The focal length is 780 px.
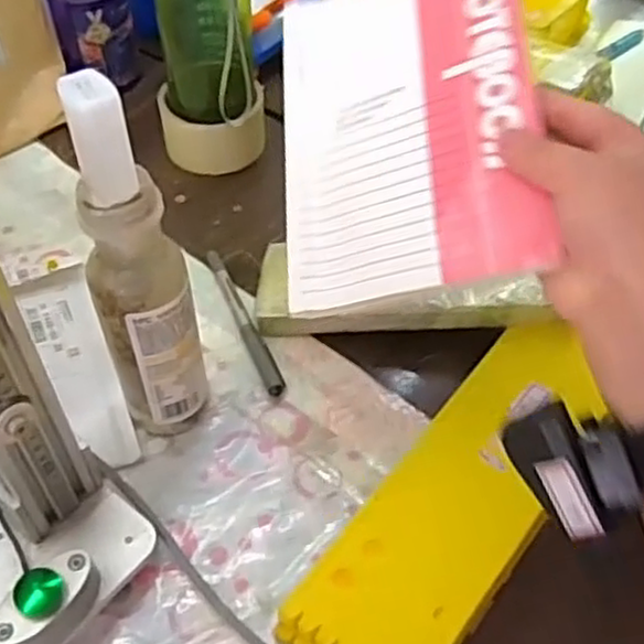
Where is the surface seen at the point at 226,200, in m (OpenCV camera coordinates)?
(-0.076, -0.097, 0.622)

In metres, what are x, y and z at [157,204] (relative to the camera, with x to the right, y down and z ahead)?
(-0.079, -0.056, 0.373)

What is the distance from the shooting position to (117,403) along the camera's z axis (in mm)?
496

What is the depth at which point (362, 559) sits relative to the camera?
42.1cm

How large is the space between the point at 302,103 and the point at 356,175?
0.066 m

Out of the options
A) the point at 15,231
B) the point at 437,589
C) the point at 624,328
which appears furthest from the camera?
the point at 15,231

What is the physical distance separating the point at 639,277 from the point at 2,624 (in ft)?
1.083

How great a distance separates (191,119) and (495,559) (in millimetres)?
407

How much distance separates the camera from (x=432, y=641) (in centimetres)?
38.7

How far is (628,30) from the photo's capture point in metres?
0.772

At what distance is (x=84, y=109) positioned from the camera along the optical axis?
0.324 meters

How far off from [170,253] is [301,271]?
68mm

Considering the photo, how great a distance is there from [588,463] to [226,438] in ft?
0.773

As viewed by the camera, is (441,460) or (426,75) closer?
(426,75)

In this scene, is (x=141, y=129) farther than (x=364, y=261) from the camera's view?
Yes

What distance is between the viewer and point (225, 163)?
0.636 m

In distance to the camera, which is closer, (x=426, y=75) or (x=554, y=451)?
(x=554, y=451)

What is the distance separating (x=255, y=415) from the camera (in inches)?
19.68

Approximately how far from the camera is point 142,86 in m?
0.744

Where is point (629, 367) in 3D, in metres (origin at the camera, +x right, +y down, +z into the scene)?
(0.129, 0.019, 0.332)

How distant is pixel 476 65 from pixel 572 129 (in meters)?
0.062

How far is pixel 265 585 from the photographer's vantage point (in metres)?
0.435

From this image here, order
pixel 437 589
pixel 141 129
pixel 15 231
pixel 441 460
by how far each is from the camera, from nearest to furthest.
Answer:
1. pixel 437 589
2. pixel 441 460
3. pixel 15 231
4. pixel 141 129
